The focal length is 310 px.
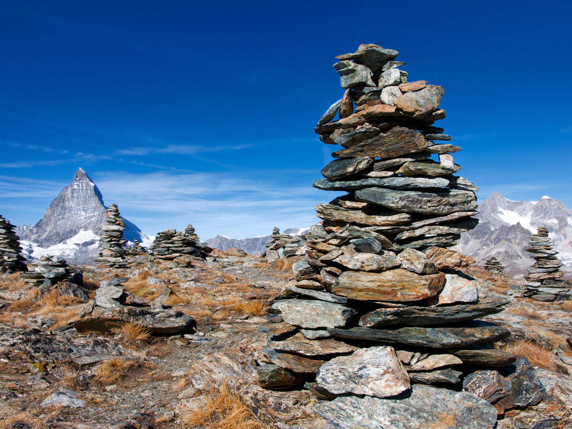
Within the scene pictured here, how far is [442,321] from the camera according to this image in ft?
22.5

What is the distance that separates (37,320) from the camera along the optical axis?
12.0 meters

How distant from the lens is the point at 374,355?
21.3 ft

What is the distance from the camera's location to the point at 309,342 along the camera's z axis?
743 centimetres

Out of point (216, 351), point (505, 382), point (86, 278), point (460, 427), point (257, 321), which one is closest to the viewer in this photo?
point (460, 427)

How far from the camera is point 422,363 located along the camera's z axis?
653 centimetres

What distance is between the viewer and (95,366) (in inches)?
342

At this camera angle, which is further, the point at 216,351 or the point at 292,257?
the point at 292,257

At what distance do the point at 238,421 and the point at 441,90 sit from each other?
29.8 feet

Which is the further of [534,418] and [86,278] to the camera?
[86,278]

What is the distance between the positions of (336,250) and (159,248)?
1166 inches

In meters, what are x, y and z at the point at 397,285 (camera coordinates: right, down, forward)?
(2.45, 1.57, 6.73)

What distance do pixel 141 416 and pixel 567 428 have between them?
8487mm

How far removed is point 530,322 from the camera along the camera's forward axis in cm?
1392

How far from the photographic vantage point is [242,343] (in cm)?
1036

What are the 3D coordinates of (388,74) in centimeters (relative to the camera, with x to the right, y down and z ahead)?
(279, -380, 838)

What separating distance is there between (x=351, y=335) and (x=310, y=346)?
1080 mm

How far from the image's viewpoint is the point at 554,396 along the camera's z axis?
662cm

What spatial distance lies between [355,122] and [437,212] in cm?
319

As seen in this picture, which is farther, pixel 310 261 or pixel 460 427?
pixel 310 261

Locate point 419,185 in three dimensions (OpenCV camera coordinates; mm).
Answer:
(3350, -726, 7716)

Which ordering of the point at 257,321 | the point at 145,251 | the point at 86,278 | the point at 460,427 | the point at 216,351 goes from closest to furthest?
the point at 460,427, the point at 216,351, the point at 257,321, the point at 86,278, the point at 145,251

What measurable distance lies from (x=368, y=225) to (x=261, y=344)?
5.04m
